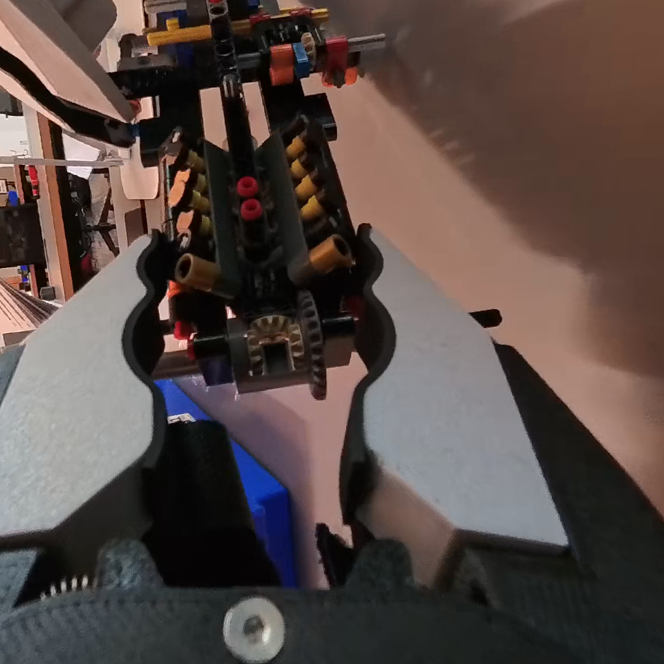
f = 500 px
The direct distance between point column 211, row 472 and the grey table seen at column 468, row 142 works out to 13.2 centimetres.
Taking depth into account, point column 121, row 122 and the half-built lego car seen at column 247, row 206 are 8.5 centimetres apart.
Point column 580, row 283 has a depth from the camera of 14.8 centimetres.
